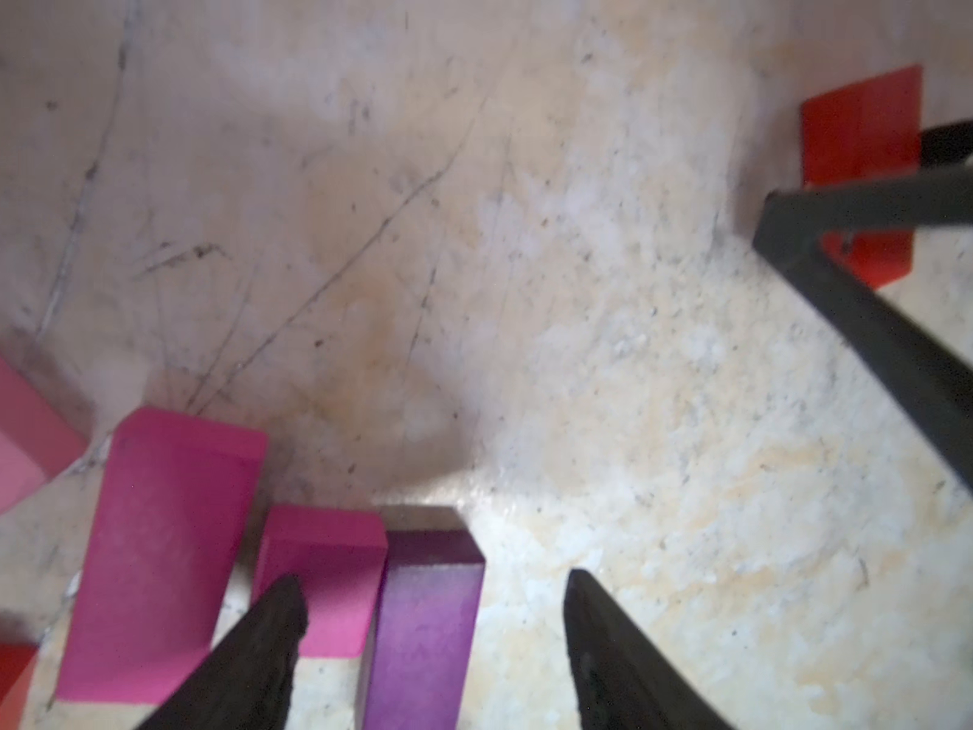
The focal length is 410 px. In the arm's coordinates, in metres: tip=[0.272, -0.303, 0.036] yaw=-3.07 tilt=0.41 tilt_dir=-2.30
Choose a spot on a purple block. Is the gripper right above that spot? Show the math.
Purple block: pixel (422, 632)
Spot straight below the gripper: (413, 554)
Error right in the image ≈ 0.001 m
Error up in the image ≈ -0.021 m
Image right, in the arm's axes = (cos(yaw), sin(yaw)) = (cos(-3.07), sin(-3.07)) = (-0.997, -0.072)
Image up, in the arm's axes = (-sin(yaw), cos(yaw)) = (0.072, -0.997)
Move = error right × image right + error up × image up = 0.001 × (-0.997, -0.072) + (-0.021) × (0.072, -0.997) = (-0.003, 0.021) m
New position = tip + move = (0.272, -0.303) + (-0.003, 0.021) = (0.269, -0.282) m
Distance to move = √((-0.003)² + 0.021²) = 0.021 m
Lined up (within 0.02 m)? 0.021 ≥ 0.02, so no
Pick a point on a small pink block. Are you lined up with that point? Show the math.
Small pink block: pixel (327, 569)
Spot straight below the gripper: (413, 554)
Error right in the image ≈ -0.023 m
Error up in the image ≈ 0.003 m
Image right, in the arm's axes = (cos(yaw), sin(yaw)) = (cos(-3.07), sin(-3.07)) = (-0.997, -0.072)
Image up, in the arm's axes = (-sin(yaw), cos(yaw)) = (0.072, -0.997)
Move = error right × image right + error up × image up = -0.023 × (-0.997, -0.072) + 0.003 × (0.072, -0.997) = (0.023, -0.001) m
New position = tip + move = (0.272, -0.303) + (0.023, -0.001) = (0.295, -0.304) m
Distance to move = √(0.023² + (-0.001)²) = 0.023 m
Lined up (within 0.02 m)? 0.023 ≥ 0.02, so no
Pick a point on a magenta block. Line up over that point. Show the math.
Magenta block: pixel (155, 555)
Spot straight below the gripper: (413, 554)
Error right in the image ≈ -0.057 m
Error up in the image ≈ 0.013 m
Image right, in the arm's axes = (cos(yaw), sin(yaw)) = (cos(-3.07), sin(-3.07)) = (-0.997, -0.072)
Image up, in the arm's axes = (-sin(yaw), cos(yaw)) = (0.072, -0.997)
Move = error right × image right + error up × image up = -0.057 × (-0.997, -0.072) + 0.013 × (0.072, -0.997) = (0.058, -0.009) m
New position = tip + move = (0.272, -0.303) + (0.058, -0.009) = (0.330, -0.312) m
Distance to move = √(0.058² + (-0.009)²) = 0.059 m
Lined up already (within 0.02 m)? 0.059 ≥ 0.02, so no
